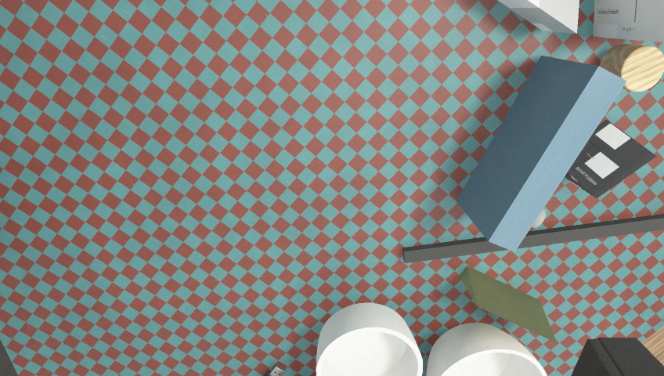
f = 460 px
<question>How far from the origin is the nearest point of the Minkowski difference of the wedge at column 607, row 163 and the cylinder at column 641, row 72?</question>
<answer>2.9 cm</answer>
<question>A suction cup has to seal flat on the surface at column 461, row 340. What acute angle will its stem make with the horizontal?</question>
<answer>12 degrees</answer>
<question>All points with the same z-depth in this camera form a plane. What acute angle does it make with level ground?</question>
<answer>21 degrees</answer>
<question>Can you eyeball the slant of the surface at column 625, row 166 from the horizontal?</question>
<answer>60 degrees</answer>
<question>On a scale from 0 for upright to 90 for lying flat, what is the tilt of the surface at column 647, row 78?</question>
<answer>90 degrees</answer>
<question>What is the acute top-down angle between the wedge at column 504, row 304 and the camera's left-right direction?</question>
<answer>29 degrees</answer>
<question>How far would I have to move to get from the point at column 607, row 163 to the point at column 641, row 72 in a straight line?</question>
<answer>7.6 cm</answer>
